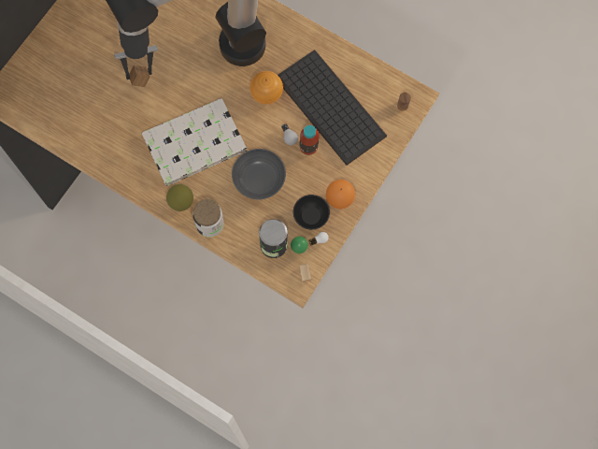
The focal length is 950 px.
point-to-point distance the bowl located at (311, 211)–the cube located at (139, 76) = 0.53 m
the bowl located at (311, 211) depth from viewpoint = 2.36 m
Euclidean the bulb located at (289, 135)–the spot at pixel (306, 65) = 0.21 m
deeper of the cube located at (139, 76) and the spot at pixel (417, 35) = the spot at pixel (417, 35)
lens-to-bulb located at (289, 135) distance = 2.39 m
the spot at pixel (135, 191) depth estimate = 2.38 m
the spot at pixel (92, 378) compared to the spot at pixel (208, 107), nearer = the spot at pixel (208, 107)
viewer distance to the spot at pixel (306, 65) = 2.47 m
